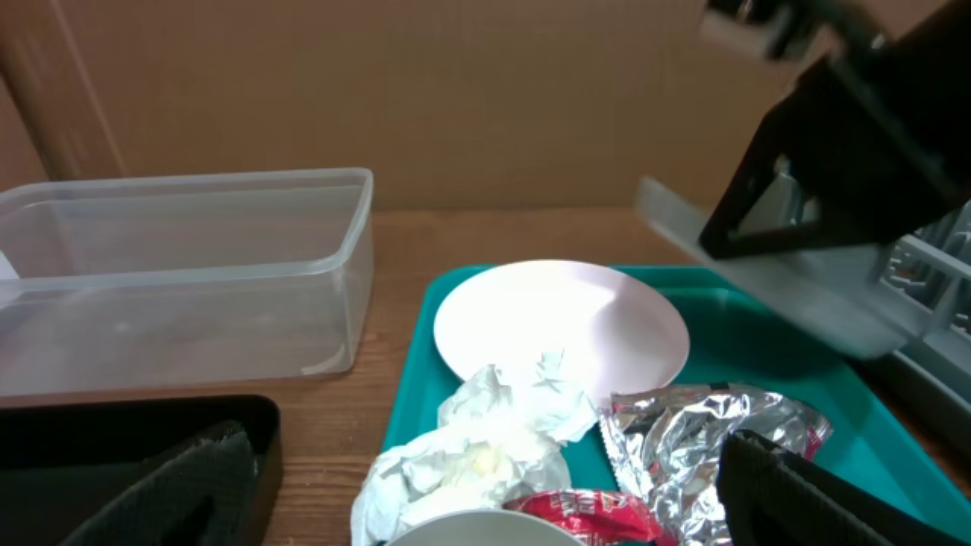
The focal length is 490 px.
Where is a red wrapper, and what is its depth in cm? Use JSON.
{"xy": [604, 516], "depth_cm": 23.7}
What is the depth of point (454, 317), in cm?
38.8
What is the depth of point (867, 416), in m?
0.31
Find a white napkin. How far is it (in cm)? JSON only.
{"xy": [487, 460], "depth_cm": 24.0}
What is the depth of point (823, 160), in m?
0.18
